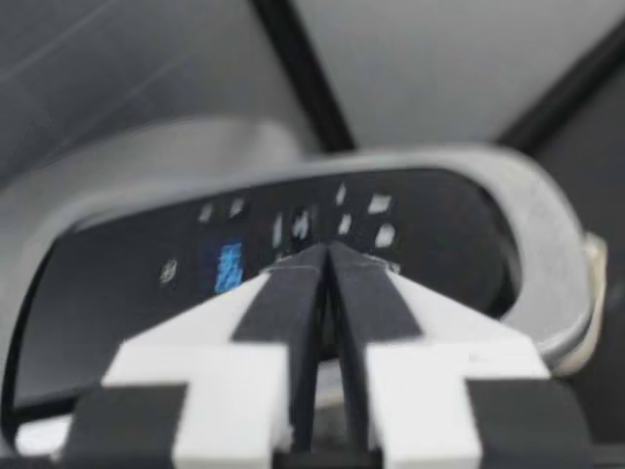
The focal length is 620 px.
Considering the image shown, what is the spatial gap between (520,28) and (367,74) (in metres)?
0.179

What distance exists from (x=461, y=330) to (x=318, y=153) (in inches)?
15.33

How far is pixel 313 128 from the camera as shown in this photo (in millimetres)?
441

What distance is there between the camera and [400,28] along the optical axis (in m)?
0.453

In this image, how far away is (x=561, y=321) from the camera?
187 millimetres

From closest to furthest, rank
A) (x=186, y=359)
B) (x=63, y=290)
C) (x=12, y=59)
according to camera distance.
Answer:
(x=186, y=359), (x=63, y=290), (x=12, y=59)

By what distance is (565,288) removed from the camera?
0.635ft

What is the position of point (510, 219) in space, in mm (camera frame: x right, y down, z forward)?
(61, -4, 213)

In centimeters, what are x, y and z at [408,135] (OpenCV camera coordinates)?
(6.3, -7.8, 50.9)

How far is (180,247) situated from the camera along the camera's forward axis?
228 mm

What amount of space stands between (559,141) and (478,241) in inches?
16.83

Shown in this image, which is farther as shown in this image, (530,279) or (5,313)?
(5,313)

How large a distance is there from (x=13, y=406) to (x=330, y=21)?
0.988 ft

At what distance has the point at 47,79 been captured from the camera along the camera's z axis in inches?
12.86

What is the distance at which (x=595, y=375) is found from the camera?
1.472ft

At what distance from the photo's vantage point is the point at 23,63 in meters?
0.316

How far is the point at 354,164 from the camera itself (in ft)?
0.789

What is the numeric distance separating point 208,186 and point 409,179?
8.0 cm

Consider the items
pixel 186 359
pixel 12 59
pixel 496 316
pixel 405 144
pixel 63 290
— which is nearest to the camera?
pixel 186 359

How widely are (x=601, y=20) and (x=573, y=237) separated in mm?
501

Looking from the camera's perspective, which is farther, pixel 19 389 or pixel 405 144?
pixel 405 144

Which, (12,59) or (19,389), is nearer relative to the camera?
(19,389)

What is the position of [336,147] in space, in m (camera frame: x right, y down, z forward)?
(0.003, -0.060, 0.450)
